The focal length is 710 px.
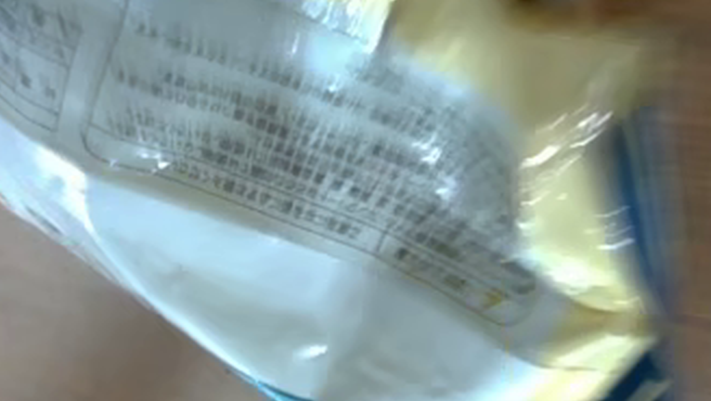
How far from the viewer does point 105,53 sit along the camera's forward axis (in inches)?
4.43

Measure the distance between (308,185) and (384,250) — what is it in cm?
1.7

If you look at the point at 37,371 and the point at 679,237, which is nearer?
the point at 679,237

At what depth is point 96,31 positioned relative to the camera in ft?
0.366

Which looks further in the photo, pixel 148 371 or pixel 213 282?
pixel 148 371

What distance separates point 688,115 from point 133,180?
9.4cm

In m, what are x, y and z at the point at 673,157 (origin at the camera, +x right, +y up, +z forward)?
(0.055, 0.007, 0.122)

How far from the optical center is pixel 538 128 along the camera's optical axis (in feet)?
0.346

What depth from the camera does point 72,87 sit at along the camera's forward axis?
0.116 metres

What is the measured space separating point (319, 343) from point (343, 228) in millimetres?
23

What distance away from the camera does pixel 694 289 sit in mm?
134

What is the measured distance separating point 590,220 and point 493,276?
0.018 metres

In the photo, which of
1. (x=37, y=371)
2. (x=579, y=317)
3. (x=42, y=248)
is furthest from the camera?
(x=37, y=371)

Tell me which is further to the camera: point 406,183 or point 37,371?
point 37,371

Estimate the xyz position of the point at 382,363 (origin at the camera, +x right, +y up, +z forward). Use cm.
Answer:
(0.5, -2.9, 12.4)

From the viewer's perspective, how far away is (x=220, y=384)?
228mm

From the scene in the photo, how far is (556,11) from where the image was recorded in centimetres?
10.8

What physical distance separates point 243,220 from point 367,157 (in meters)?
0.024

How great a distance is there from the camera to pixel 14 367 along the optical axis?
29.1cm

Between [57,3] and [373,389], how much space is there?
0.083 m

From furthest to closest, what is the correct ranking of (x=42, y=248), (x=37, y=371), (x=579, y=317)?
(x=37, y=371) → (x=42, y=248) → (x=579, y=317)

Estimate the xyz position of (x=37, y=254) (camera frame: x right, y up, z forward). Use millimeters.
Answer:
(-105, -18, 231)

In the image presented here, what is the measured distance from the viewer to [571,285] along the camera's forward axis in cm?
11.2
